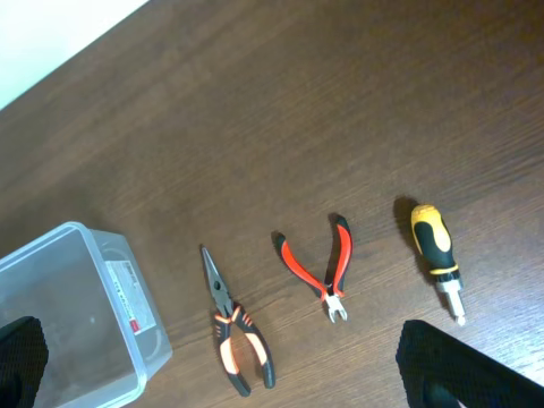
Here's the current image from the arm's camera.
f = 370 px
Q: From the camera's view, which way should the gripper move to reach the handle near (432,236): right or left?
A: right
Q: Which direction, left or right, would you tug the handle to get it farther from the middle of the image?
A: right
